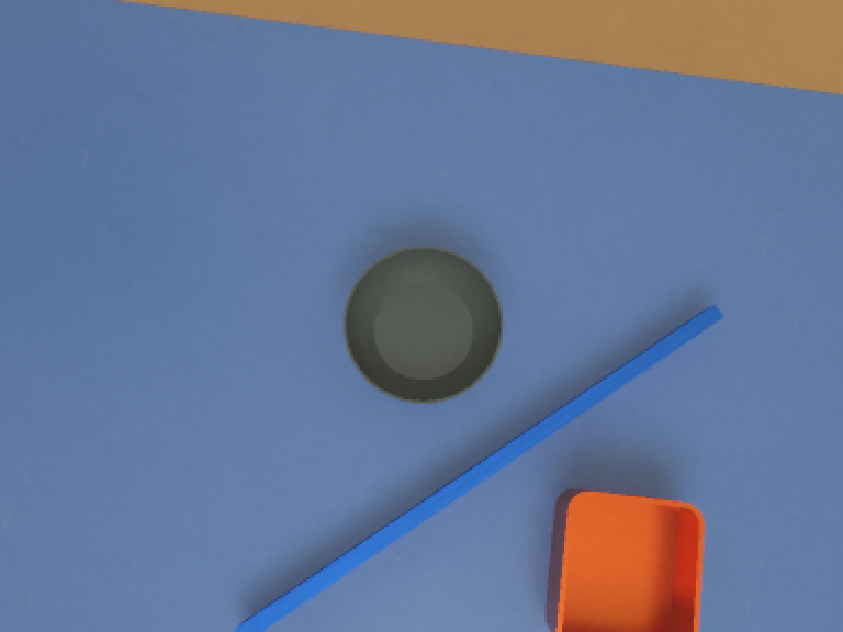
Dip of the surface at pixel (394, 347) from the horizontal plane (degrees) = 0
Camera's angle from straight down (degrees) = 10
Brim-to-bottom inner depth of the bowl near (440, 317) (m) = 0.021
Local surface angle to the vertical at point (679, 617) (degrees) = 2
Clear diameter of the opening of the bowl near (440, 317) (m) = 0.078
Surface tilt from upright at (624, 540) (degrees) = 90
